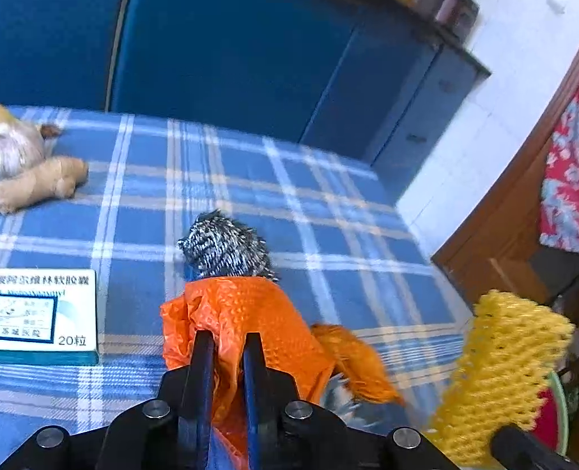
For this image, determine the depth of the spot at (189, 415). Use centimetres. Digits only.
6.9
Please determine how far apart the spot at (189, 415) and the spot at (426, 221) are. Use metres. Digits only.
1.523
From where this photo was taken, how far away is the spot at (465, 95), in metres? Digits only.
1.161
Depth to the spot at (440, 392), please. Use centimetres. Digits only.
23.2
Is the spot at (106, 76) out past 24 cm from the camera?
yes
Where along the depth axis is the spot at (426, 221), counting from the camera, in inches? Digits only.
57.2
